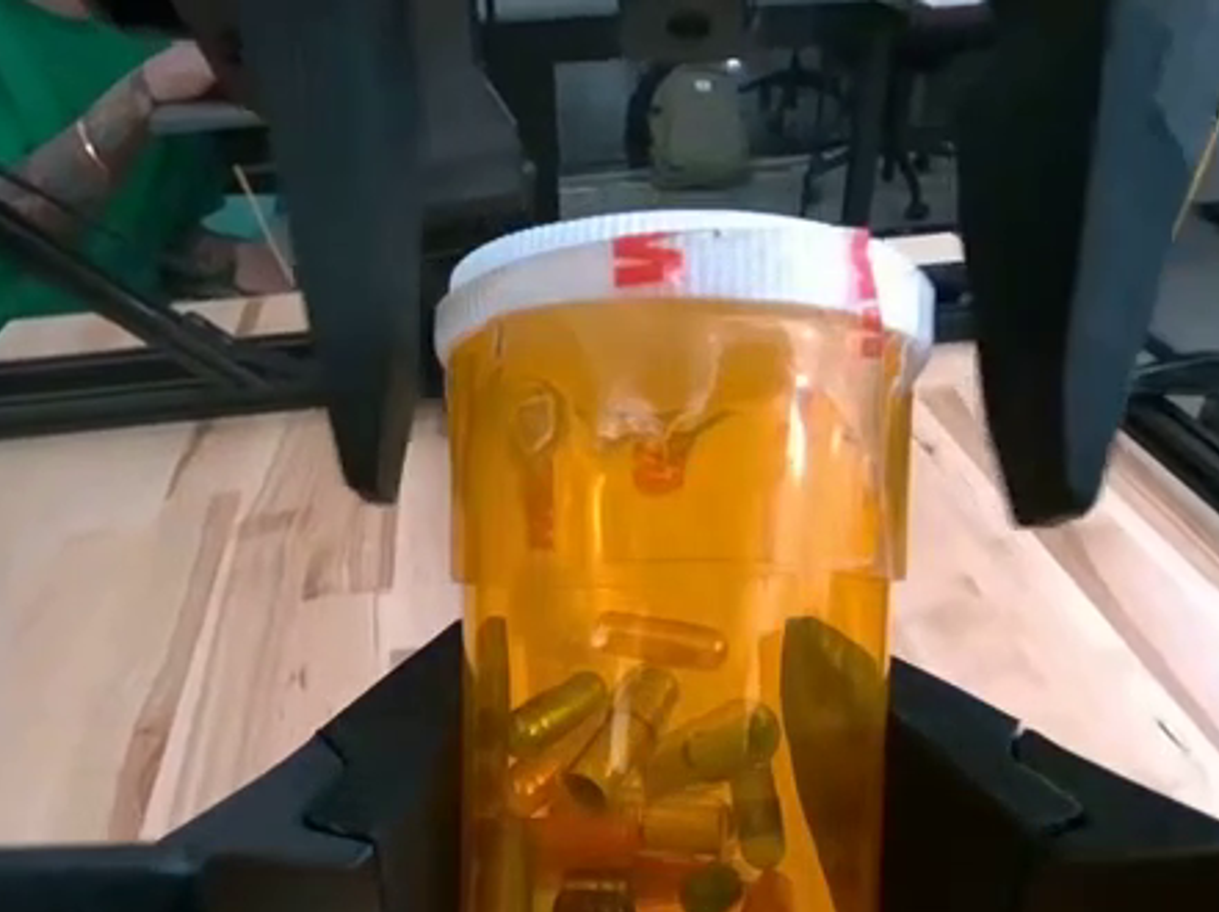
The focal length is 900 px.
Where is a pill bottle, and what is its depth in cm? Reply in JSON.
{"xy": [667, 609], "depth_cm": 7.3}
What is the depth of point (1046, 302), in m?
0.09
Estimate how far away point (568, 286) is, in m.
0.07
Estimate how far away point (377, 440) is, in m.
0.10
